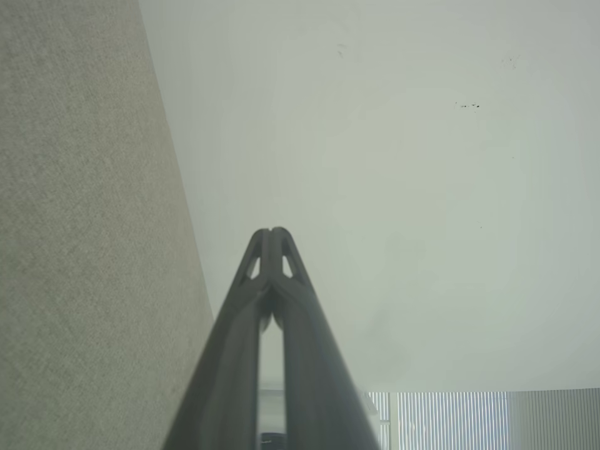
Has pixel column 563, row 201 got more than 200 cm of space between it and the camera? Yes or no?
no
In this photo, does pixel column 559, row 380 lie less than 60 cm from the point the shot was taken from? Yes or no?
no
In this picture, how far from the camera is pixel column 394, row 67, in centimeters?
54.4
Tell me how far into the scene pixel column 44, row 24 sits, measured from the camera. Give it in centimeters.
15.8
